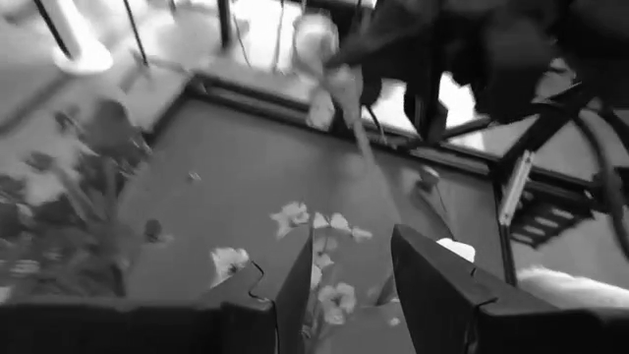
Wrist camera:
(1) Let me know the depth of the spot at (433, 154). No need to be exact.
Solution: 73 cm.
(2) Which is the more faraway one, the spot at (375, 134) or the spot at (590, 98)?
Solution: The spot at (375, 134).
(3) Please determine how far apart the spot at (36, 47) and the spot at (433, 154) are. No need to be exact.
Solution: 254 cm.
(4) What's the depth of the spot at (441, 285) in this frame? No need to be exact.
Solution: 6 cm.
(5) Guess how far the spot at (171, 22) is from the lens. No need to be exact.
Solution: 239 cm.
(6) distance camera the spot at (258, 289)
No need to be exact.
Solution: 6 cm.
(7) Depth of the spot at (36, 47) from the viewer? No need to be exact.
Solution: 200 cm.
